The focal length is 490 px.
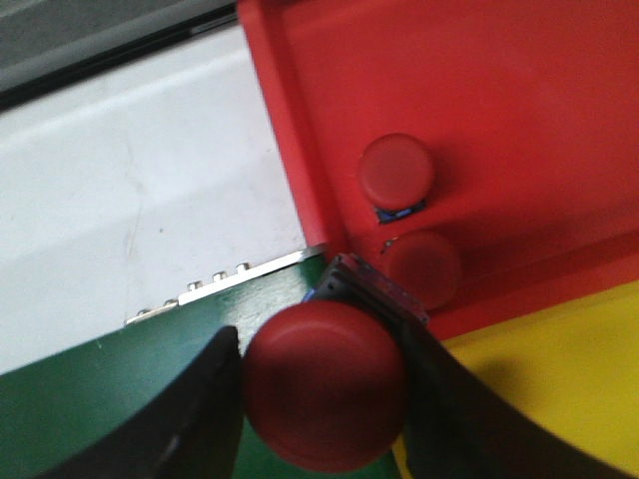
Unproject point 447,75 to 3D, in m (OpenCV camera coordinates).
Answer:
(0.084, -0.098, 0.317)

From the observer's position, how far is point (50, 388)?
0.261m

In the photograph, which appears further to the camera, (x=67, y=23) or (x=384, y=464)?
(x=67, y=23)

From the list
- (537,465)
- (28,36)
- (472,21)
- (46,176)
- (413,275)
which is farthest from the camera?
(46,176)

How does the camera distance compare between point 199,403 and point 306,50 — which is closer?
point 199,403

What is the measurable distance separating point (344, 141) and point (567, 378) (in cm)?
19.8

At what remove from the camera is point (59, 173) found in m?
0.347

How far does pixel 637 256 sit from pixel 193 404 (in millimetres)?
270

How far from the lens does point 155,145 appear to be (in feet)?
1.115

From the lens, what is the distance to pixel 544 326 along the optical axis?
0.298 meters

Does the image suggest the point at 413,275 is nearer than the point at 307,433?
No

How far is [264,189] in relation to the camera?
32.8 cm

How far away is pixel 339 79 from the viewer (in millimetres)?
327

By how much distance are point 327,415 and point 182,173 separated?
0.874 feet

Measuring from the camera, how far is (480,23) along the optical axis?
0.317 m

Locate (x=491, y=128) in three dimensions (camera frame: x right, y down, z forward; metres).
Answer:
(0.110, -0.063, 0.310)

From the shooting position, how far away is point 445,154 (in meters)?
0.312

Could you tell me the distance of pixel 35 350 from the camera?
339 mm

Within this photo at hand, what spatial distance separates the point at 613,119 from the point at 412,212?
13.4 cm

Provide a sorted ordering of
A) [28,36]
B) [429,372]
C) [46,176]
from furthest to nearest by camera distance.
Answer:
1. [46,176]
2. [28,36]
3. [429,372]

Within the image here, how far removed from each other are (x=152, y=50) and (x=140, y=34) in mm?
15

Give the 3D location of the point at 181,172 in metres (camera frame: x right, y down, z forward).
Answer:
(-0.092, -0.038, 0.336)

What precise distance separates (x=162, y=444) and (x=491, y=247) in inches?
10.59
